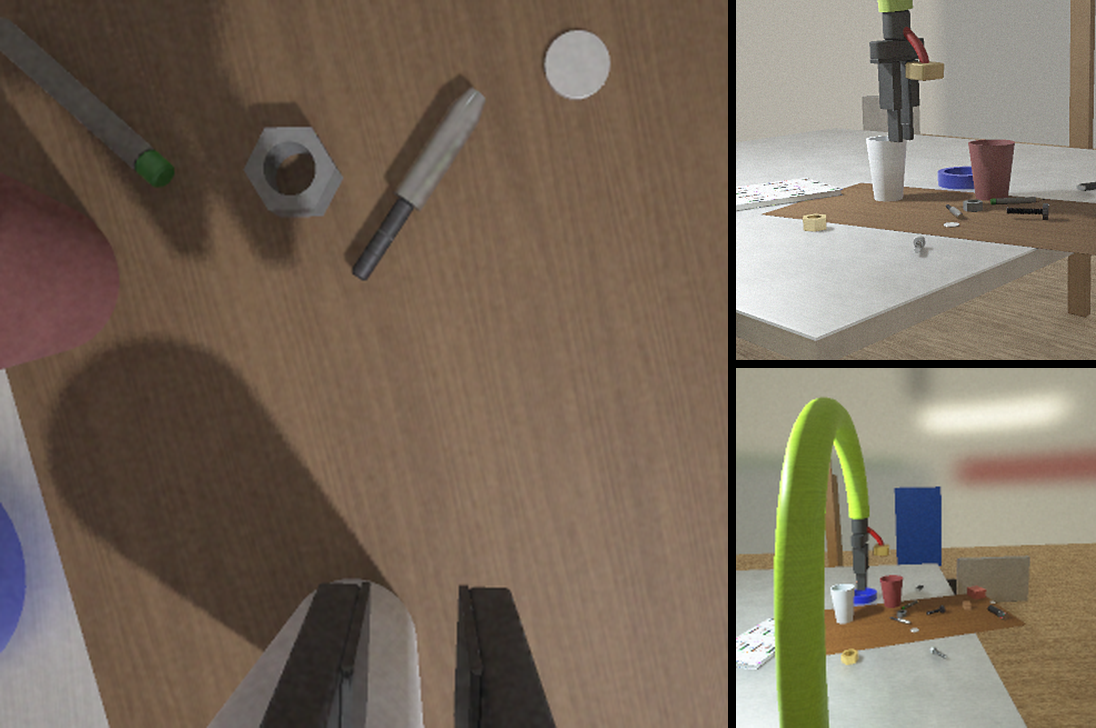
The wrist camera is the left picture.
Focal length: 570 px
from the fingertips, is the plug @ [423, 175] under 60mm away No.
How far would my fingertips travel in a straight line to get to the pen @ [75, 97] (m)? 0.197m.
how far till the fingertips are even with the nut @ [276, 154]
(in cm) 9.5cm.
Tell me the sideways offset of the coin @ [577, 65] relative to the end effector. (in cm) 5.3cm to the right.
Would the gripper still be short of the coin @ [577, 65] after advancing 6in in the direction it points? No.
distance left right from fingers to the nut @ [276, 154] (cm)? 4.7cm to the left.
